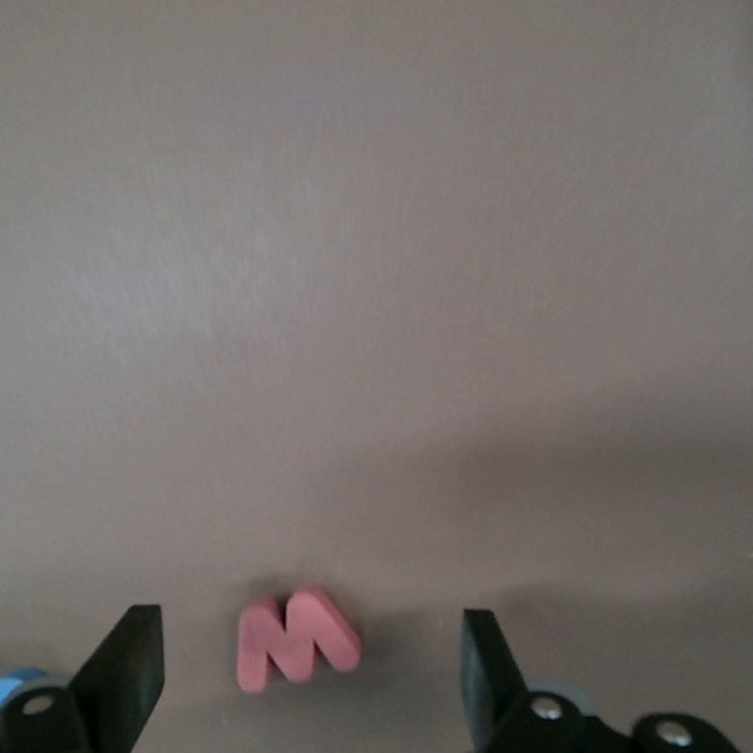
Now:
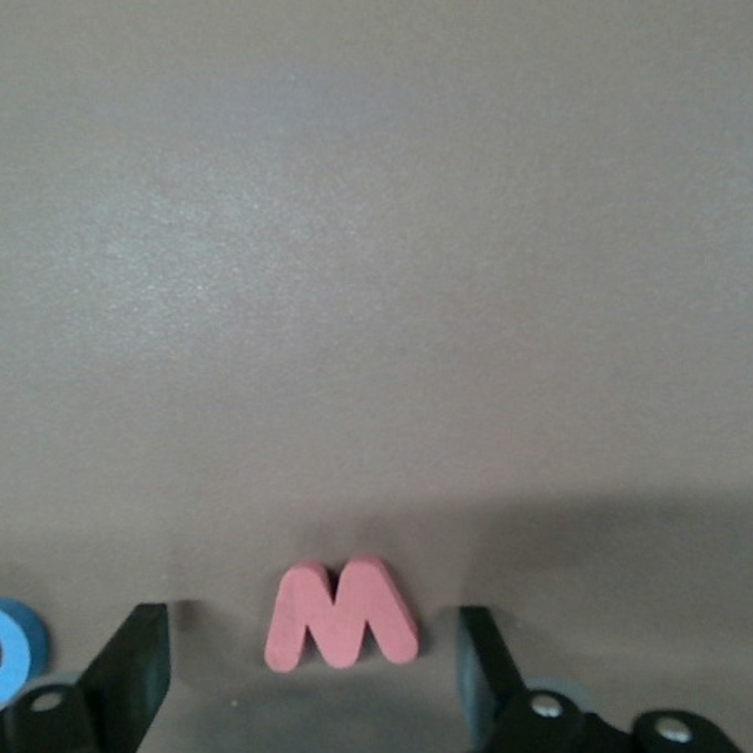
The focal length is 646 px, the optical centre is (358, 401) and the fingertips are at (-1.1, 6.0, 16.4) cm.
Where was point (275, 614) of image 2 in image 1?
[239, 645]
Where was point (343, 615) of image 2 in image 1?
[294, 640]
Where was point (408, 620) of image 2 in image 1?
[348, 635]
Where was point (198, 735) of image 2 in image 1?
[199, 752]
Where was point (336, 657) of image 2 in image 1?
[295, 674]
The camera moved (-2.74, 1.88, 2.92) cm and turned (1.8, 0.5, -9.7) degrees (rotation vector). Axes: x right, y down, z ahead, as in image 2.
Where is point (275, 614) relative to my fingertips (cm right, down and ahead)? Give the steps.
Match in image 1: (239, 645)
Lens distortion: small
With the camera's turn undone = (239, 645) rotated by (-1.8, -0.5, 9.7) degrees = (190, 644)
Parallax in x = 190 - 275 = -85 px
Pixels from centre = 190 - 358 = -168 px
Depth = (focal length · move right - pixels from centre · move ahead) / parallax = (646 · (-2.74) - (-168) · 2.92) / (-85) = (-1770.04 - (-490.56)) / (-85) = -1279.48 / (-85) = 15.1 cm
Right of the camera = (x - centre x) · depth / focal length = (275 - 358) · 15.1 / 646 = -1.9 cm
Down from the camera = (y - centre y) · depth / focal length = (614 - 401) · 15.1 / 646 = 5.0 cm
Offset = (right, down, depth) - fingertips = (-1.9, 5.0, 15.1) - (-1.1, 6.0, 16.4) = (-0.8, -1.0, -1.3) cm
If I closed now, would that point be between the fingertips? maybe
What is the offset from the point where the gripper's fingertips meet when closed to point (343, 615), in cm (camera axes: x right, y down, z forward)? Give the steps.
Match in image 1: (294, 640)
Lens distortion: small
With the camera's turn undone = (294, 640) rotated by (-1.8, -0.5, 9.7) degrees = (246, 649)
Parallax in x = 246 - 343 = -97 px
Pixels from centre = 246 - 358 = -112 px
Depth = (focal length · move right - pixels from centre · move ahead) / parallax = (646 · (-2.74) - (-112) · 2.92) / (-97) = (-1770.04 - (-327.04)) / (-97) = -1443 / (-97) = 14.9 cm
Right of the camera = (x - centre x) · depth / focal length = (343 - 358) · 14.9 / 646 = -0.3 cm
Down from the camera = (y - centre y) · depth / focal length = (615 - 401) · 14.9 / 646 = 4.9 cm
Offset = (right, down, depth) - fingertips = (-0.3, 4.9, 14.9) - (-1.1, 6.0, 16.4) = (0.8, -1.1, -1.5) cm
If I closed now, would that point be between the fingertips? maybe
